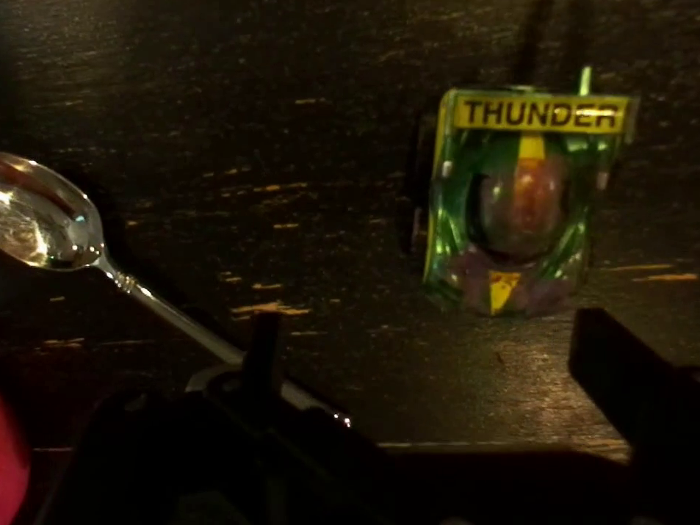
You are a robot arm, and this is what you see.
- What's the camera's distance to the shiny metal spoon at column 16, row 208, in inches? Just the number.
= 8.1
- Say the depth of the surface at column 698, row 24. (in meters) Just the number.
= 0.185
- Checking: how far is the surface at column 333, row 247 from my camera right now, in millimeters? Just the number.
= 216
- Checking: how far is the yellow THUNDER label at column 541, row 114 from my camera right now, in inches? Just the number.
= 6.1
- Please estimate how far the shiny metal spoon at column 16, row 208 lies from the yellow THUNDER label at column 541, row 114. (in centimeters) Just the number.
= 19.3
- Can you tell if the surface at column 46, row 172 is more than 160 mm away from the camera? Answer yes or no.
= yes
